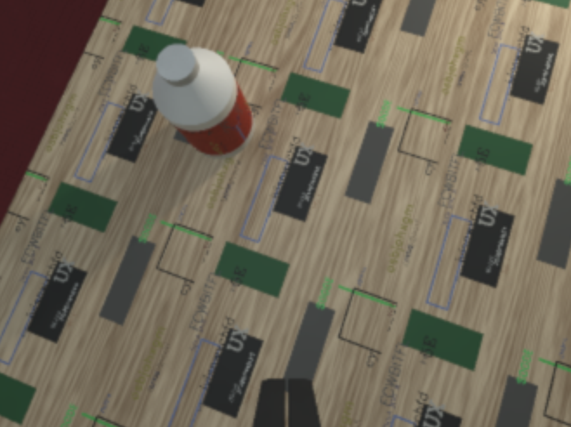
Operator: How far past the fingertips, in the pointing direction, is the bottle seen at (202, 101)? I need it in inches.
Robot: 13.1 in.
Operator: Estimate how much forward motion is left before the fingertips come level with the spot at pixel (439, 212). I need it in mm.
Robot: 390 mm.
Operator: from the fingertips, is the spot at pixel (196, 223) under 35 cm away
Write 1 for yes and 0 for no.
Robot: 0
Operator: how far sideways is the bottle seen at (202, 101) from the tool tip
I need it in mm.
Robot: 67 mm to the left.
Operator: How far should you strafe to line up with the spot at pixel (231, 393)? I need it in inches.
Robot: 2.0 in to the left.
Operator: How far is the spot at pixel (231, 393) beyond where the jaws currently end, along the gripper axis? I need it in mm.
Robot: 328 mm.
